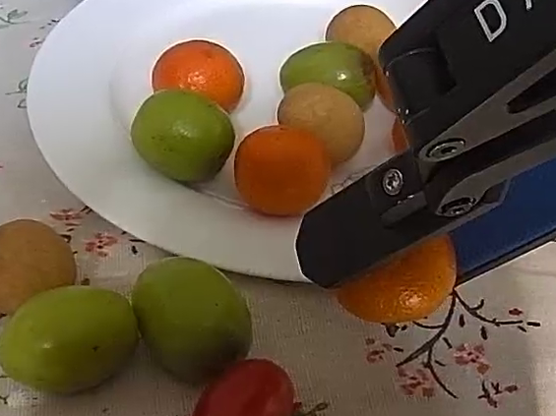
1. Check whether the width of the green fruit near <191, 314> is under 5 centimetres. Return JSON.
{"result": true}
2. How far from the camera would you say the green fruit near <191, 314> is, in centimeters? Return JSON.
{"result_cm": 18.4}
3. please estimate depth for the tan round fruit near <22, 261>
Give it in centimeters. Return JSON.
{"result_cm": 19.6}
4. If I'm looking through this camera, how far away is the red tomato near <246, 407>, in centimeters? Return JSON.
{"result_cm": 16.9}
